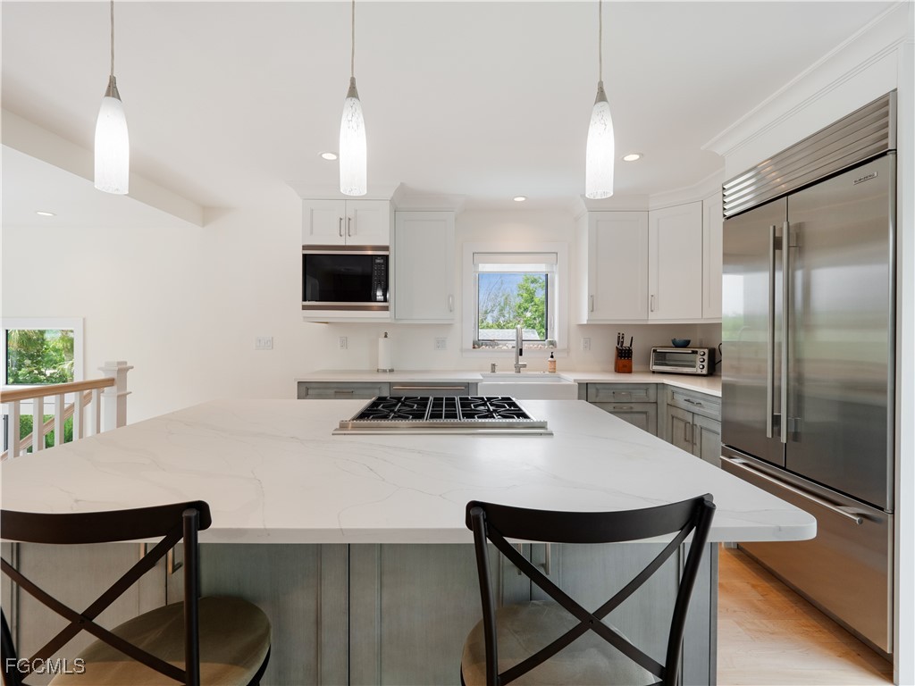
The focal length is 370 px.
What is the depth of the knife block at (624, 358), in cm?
338.0
